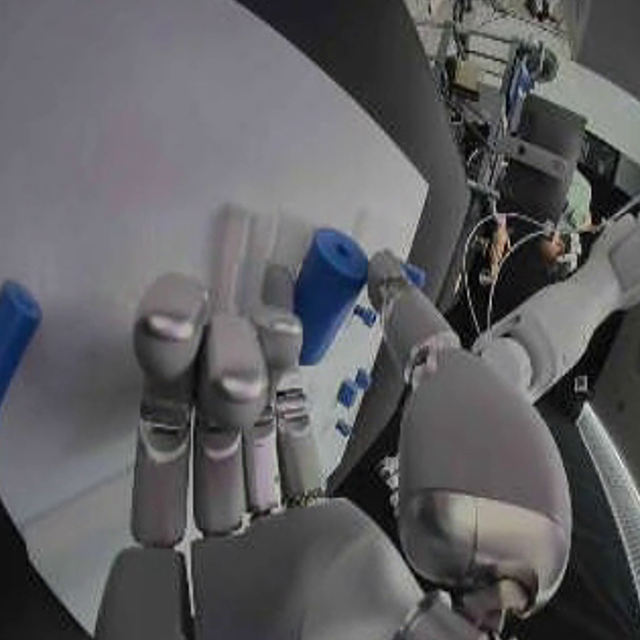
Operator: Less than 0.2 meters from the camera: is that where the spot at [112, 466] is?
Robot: yes
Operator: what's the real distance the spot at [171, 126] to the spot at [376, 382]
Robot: approximately 42.8 centimeters
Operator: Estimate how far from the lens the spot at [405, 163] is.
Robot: approximately 23.8 centimeters
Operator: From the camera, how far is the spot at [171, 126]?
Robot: approximately 8.2 centimeters
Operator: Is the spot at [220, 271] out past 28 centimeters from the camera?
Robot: no
